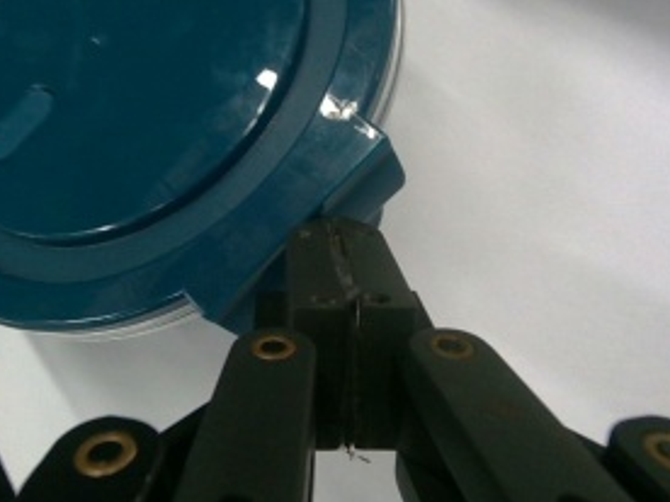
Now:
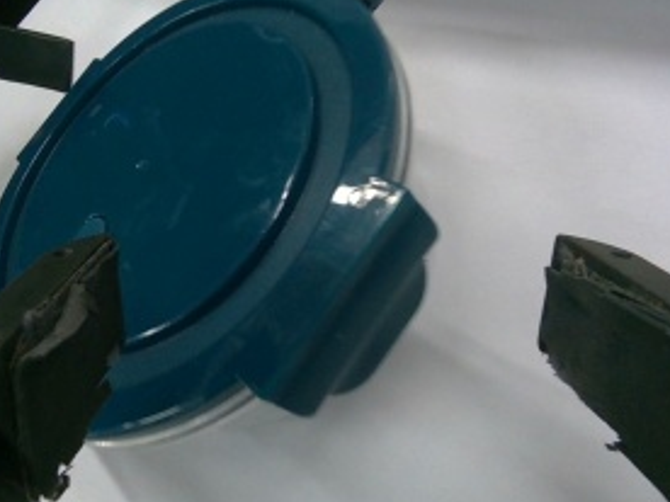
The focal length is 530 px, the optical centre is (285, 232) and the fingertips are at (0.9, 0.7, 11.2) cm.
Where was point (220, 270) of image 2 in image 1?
[180, 179]
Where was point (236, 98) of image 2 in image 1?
out of view
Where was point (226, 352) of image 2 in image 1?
[177, 266]
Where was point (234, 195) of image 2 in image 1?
[204, 97]
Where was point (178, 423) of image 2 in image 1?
[118, 325]
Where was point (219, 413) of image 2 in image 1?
[161, 322]
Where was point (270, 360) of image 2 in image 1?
[220, 282]
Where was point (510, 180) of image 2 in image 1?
[473, 126]
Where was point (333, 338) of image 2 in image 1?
[287, 270]
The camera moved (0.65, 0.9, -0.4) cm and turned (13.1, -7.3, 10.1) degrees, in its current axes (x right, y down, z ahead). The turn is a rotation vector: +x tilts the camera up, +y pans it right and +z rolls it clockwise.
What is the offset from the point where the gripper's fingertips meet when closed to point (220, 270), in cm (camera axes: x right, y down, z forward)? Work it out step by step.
Same point in image 1: (180, 179)
Lens distortion: small
Corrected for the turn = (180, 179) rotated by (-13.1, 7.3, -10.1) degrees = (251, 313)
Disparity in y = 313 - 270 = 43 px
Pixels from centre = 313 - 232 = 81 px
Depth = (focal length × move down - pixels from centre × move ahead) / disparity = (530 × 0.9 - 81 × (-0.4)) / 43 = (477 - (-32.4)) / 43 = 509.4 / 43 = 11.8 cm
Right of the camera = (x - centre x) × depth / focal length = (220 - 285) × 11.8 / 530 = -1.4 cm
Down from the camera = (y - centre y) × depth / focal length = (270 - 232) × 11.8 / 530 = 0.8 cm
From the fingertips = (right, down, depth) - fingertips = (-1.4, 0.8, 11.8) - (0.9, 0.7, 11.2) = (-2.3, 0.1, 0.6) cm
Between the fingers? maybe
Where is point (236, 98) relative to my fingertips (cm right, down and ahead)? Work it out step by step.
Same point in image 1: out of view, so can't triangulate
Estimated depth ≈ 14.2 cm
Right of the camera = (x - centre x) × depth / focal length = (236 - 285) × 14.2 / 530 = -1.3 cm
Down from the camera = (y - centre y) × depth / focal length = (98 - 232) × 14.2 / 530 = -3.6 cm
From the fingertips = (right, down, depth) - fingertips = (-1.3, -3.6, 14.2) - (0.9, 0.7, 11.2) = (-2.2, -4.3, 3.0) cm
Between the fingers? no
